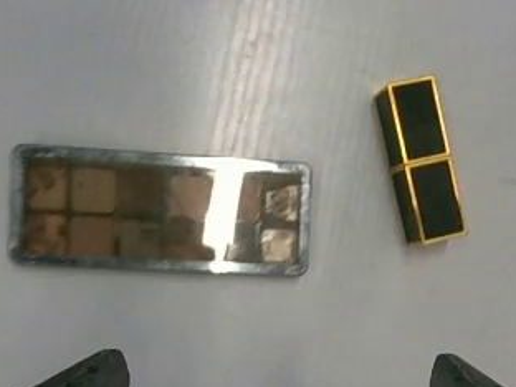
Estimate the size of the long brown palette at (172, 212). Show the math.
Real size ~ 13.1 cm
Edge pixels: (10, 203), (309, 221)
Apparent size = sqrt((309 - 10)**2 + (221 - 203)**2) = 300 px
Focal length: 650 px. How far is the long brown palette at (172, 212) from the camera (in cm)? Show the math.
Distance from the camera = focal length * real size / apparent size = 650 * 13.1 / 300 = 28.4 cm
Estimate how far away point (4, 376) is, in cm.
28.4
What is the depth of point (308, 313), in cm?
30.7
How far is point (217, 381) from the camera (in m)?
0.300
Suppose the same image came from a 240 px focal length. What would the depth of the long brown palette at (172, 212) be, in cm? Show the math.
Distance from the camera = focal length * real size / apparent size = 240 * 13.1 / 300 = 10.5 cm
